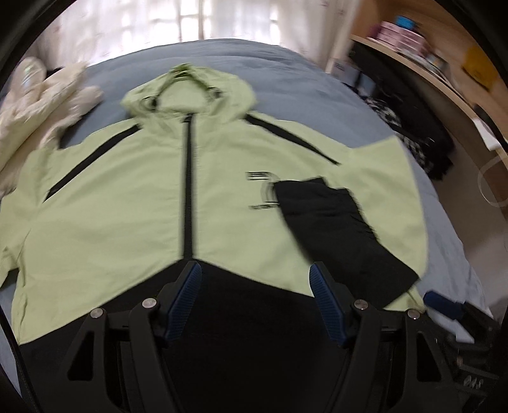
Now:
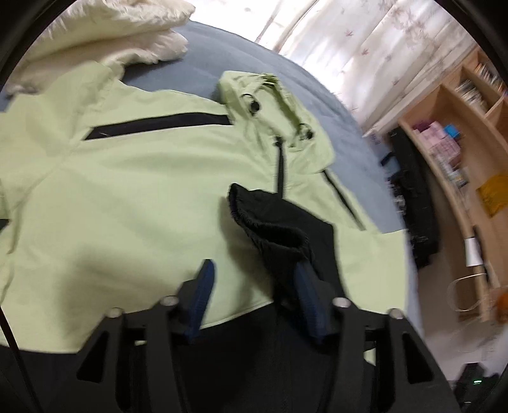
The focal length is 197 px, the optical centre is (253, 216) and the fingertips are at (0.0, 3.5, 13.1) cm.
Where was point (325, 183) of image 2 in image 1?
[247, 126]
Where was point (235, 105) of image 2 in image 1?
[138, 113]
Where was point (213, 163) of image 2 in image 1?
[127, 166]
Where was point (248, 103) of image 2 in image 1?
[146, 104]
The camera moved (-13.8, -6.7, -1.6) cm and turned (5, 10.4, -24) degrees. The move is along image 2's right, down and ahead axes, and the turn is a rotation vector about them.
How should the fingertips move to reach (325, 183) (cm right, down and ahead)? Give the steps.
Same point in image 1: (247, 126)
Lens distortion: small
Without the rotation = (247, 126) rotated by (-5, -10.4, 24) degrees = (245, 143)
Shift in x = 245 - 325 = -80 px
Pixels from centre = 245 - 253 = -8 px
Depth = (focal length * move right - pixels from centre * move ahead) / shift = (197 * (-13.8) - (-8) * (-1.6)) / (-80) = (-2718.6 - 12.8) / (-80) = -2731.4 / (-80) = 34.1 cm
Right of the camera: about 13.3 cm
Down from the camera: about -6.0 cm
From the fingertips = (right, down, depth) - fingertips = (13.3, -6.0, 34.1) - (0.0, 3.5, 13.1) = (13.3, -9.5, 21.0) cm
If I closed now, would that point be between the fingertips? no
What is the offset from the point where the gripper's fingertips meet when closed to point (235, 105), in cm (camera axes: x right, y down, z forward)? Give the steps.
Same point in image 1: (138, 113)
Lens distortion: too large to triangulate
Depth by eye: about 28.0 cm
Right of the camera: about -2.8 cm
Down from the camera: about -17.8 cm
From the fingertips = (right, down, depth) - fingertips = (-2.8, -17.8, 28.0) - (0.0, 3.5, 13.1) = (-2.8, -21.3, 14.9) cm
If I closed now, would that point be between the fingertips? no
